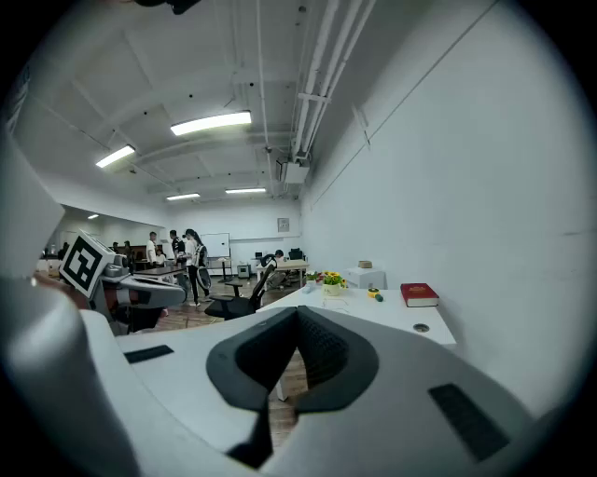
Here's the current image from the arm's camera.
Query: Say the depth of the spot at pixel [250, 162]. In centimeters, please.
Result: 366.3
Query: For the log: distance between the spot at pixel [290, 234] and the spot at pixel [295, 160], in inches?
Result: 127.4
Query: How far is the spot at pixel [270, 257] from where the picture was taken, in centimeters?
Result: 169.3
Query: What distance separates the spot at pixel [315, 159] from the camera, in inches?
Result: 126.3
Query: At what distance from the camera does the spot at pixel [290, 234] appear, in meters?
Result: 5.694
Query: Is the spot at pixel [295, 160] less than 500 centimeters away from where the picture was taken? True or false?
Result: True.
